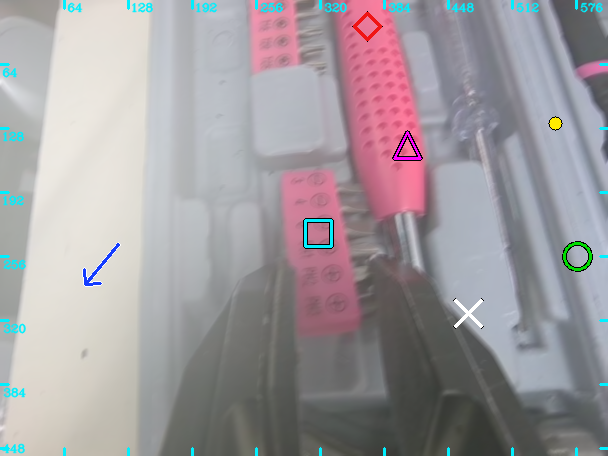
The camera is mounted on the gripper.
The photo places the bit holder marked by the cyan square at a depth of 10.4cm.
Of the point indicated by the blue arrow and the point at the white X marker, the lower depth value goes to the point at the white X marker.
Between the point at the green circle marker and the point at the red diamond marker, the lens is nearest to the point at the green circle marker.
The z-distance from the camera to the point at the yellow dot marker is 10.7cm.
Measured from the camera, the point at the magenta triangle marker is 10.9cm away.
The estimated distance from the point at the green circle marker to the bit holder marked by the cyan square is 6.7cm.
